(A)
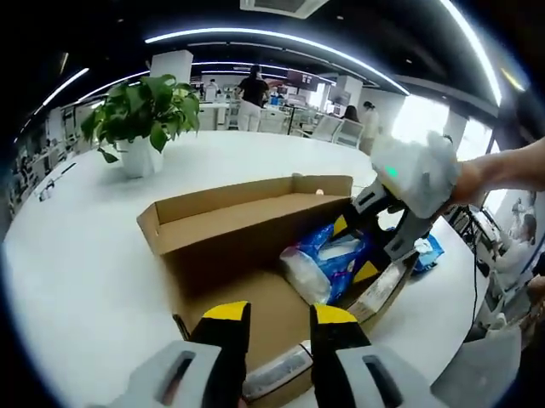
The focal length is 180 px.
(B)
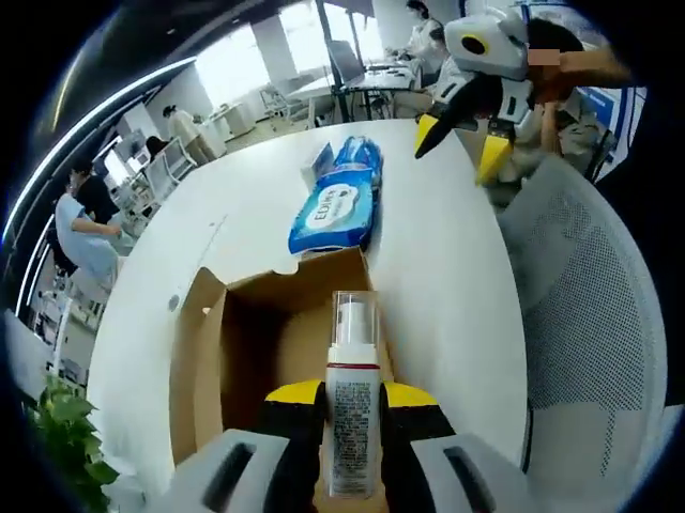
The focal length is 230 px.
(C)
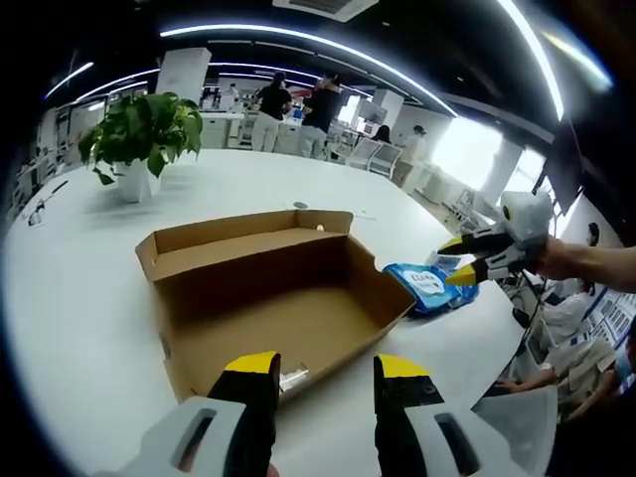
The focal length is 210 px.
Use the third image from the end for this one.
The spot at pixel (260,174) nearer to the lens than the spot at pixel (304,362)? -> no
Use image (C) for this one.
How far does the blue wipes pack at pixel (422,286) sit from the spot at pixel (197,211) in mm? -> 516 millimeters
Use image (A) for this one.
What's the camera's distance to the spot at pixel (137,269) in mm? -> 200 millimeters
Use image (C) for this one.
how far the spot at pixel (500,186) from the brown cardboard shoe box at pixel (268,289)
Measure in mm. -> 4593 millimeters
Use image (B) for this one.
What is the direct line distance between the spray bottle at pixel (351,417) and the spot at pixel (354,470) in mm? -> 29 millimeters
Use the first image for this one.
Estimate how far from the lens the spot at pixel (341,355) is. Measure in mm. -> 53 millimeters
